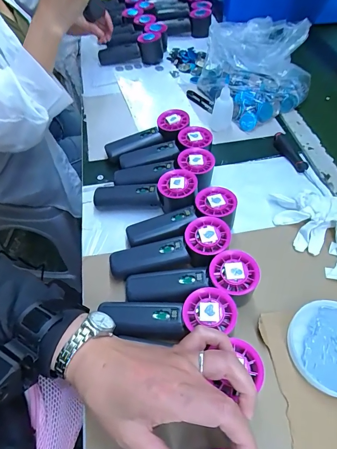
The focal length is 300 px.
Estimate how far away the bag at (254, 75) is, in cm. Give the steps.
Edge pixels: (250, 19), (250, 131)
True span ~ 23.9 cm
Span in the image = 131 - 19 = 112 px
Depth = focal length * true span / span in the image = 300 * 23.9 / 112 = 64.0 cm
